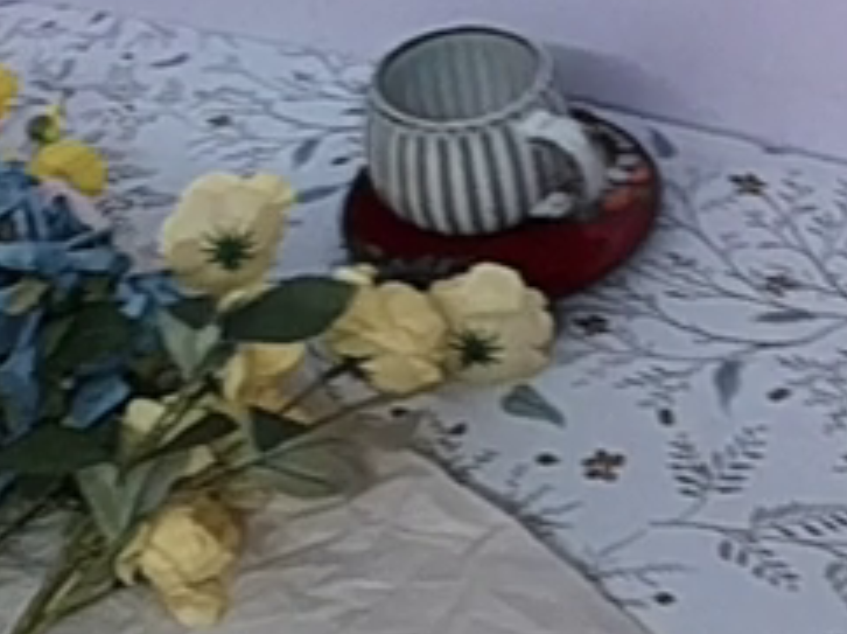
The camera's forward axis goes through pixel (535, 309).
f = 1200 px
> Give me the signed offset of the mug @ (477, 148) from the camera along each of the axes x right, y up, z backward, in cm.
(-2.6, 7.3, -52.8)
